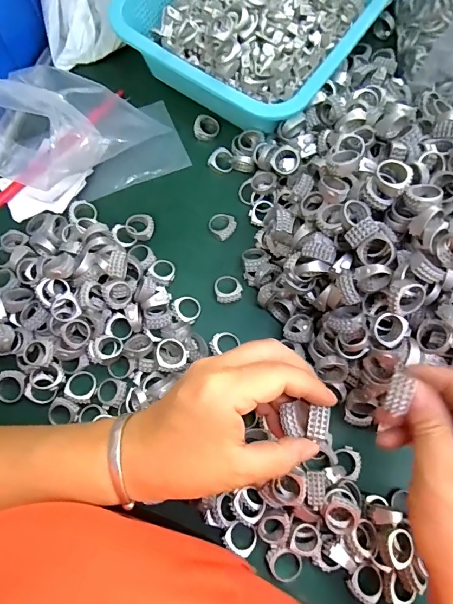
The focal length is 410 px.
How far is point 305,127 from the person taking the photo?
0.370 m

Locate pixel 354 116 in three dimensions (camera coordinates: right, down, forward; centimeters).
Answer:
(10.1, -14.6, 32.6)

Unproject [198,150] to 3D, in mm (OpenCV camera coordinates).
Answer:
(-27, -145, 396)

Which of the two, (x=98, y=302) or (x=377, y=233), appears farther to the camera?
(x=98, y=302)

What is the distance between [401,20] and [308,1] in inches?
4.79

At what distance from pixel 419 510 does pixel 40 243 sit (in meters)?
0.326

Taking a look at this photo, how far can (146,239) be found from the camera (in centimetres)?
36.7

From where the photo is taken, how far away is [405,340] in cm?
28.1

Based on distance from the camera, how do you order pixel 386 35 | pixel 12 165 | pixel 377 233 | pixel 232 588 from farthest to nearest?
pixel 386 35, pixel 12 165, pixel 377 233, pixel 232 588

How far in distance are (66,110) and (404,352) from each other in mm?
307

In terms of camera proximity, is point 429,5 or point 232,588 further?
point 429,5

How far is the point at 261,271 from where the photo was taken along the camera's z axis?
1.144 ft

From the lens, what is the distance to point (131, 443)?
0.227 meters

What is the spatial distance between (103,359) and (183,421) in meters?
0.131

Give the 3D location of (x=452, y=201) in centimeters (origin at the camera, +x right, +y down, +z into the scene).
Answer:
(15.2, -6.7, 27.8)

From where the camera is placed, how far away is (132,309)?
0.334 meters

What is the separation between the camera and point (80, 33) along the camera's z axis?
386 millimetres

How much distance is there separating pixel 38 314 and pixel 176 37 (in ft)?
0.877

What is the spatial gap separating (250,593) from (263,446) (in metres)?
0.100

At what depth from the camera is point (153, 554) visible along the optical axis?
0.712 ft

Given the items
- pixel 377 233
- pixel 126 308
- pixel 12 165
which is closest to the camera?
pixel 377 233

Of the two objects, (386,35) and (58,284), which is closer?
(58,284)

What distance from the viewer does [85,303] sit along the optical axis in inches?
12.67
